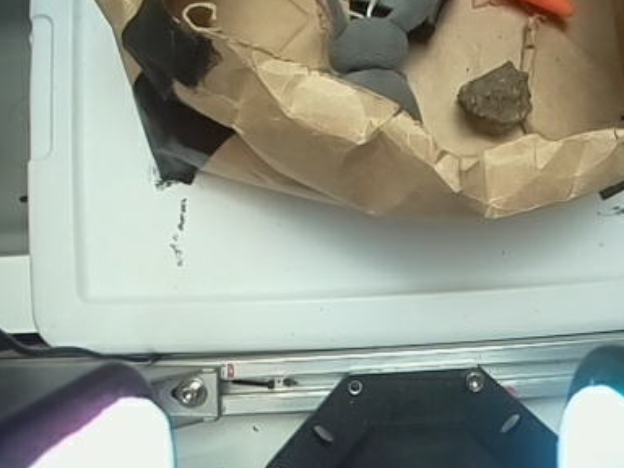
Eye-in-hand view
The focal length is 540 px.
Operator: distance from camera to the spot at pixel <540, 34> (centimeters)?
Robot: Around 28.2 centimeters
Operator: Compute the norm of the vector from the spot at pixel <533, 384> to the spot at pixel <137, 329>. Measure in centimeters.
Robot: Around 21.7 centimeters
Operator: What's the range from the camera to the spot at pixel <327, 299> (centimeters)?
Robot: Around 29.1 centimeters
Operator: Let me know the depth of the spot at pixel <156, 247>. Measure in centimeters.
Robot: Around 29.8 centimeters
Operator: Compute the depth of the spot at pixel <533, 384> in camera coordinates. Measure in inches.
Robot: Around 11.2 inches
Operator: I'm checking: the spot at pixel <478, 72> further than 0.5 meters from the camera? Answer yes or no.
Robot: No
